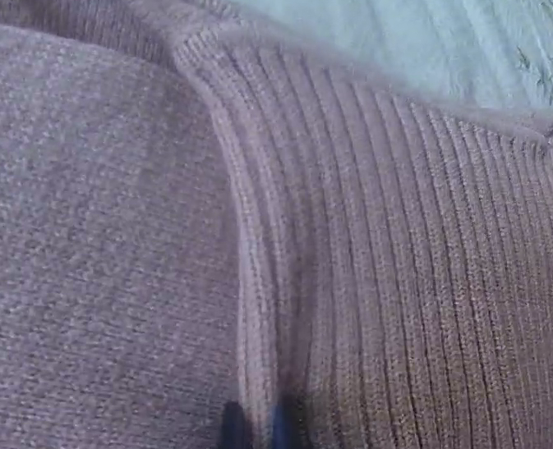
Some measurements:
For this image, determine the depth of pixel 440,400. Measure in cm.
14.1 centimeters
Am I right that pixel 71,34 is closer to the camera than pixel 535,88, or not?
yep
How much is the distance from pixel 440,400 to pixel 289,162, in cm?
8.4 centimeters
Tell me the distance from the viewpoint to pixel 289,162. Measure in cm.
14.1 centimeters
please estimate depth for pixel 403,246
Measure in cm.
15.2 centimeters
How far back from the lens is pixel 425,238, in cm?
15.8 centimeters
